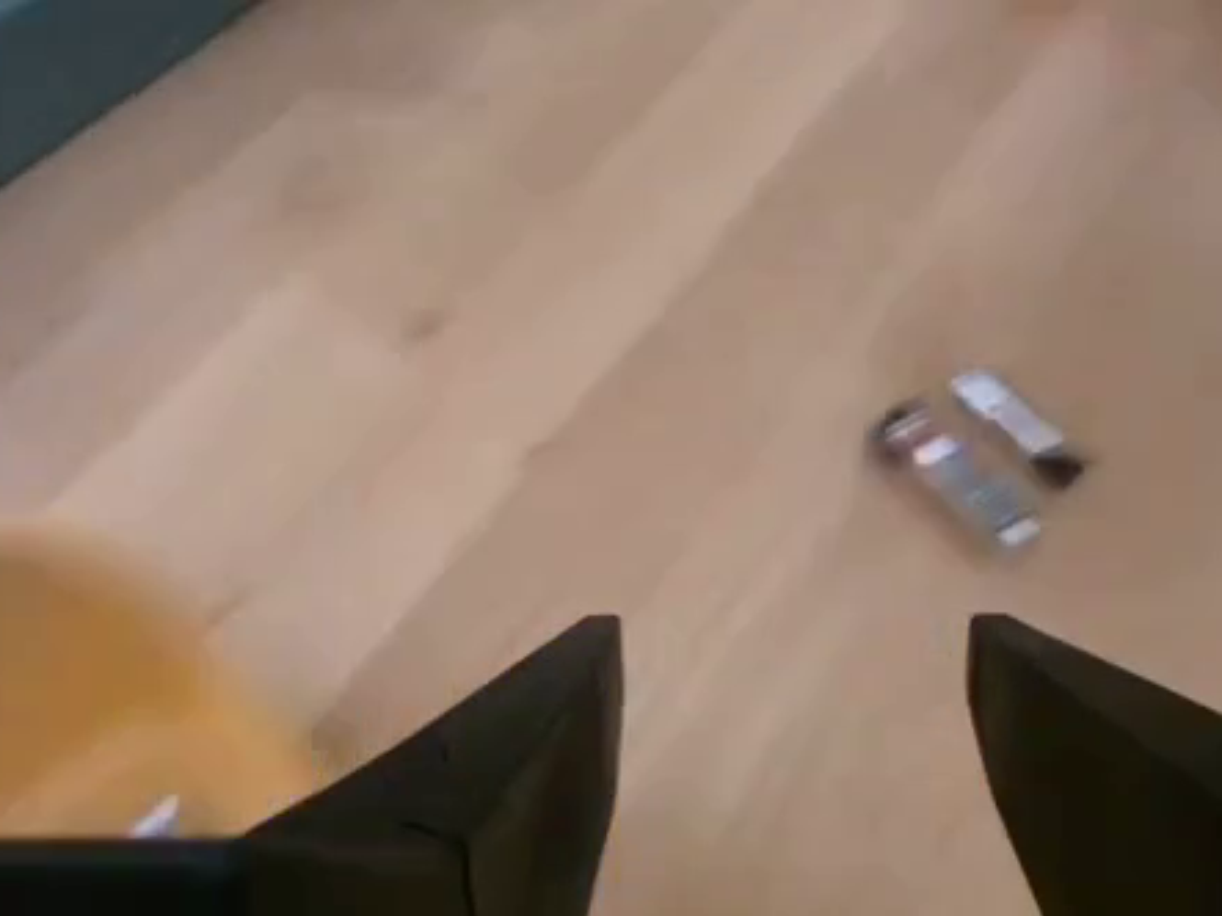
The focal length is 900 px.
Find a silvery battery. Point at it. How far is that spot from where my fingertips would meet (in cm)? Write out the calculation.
Where the fingertips would meet: at (799, 662), depth ≈ 11.0 cm
Silvery battery: at (914, 442), depth ≈ 24.5 cm
Forward = object depth - fingertip depth = 24.5 - 11.0 = 13.5 cm
Right of the fingertips ≈ 4.4 cm
Down from the fingertips ≈ -3.6 cm
Straight-line distance = √(forward² + right² + down²) = √(13.5² + 4.4² + (-3.6)²) = 14.6 cm
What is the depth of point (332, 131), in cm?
26.9
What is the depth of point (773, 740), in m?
0.21
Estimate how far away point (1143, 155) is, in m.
0.29
